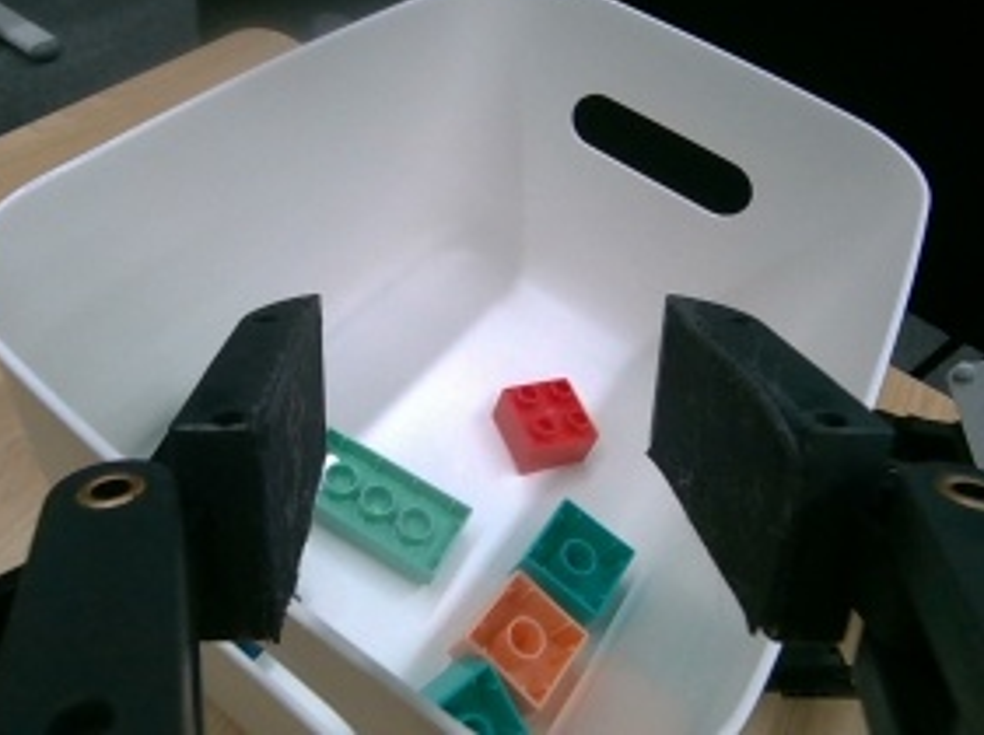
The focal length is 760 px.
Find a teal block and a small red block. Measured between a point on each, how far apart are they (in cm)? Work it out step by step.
Teal block: pixel (376, 505), depth ≈ 28.0 cm
Small red block: pixel (544, 421), depth ≈ 31.0 cm
Offset across the image ≈ 7.2 cm
Depth offset = 31.0 - 28.0 = 3.0 cm
Distance = √(offset across the image² + depth offset²) = √(7.2² + 3.0²) = 7.8 cm
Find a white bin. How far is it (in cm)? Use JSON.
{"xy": [383, 180], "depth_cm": 31.2}
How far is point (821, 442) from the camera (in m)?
0.070
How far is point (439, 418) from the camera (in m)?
0.326
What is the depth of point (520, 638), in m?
0.250
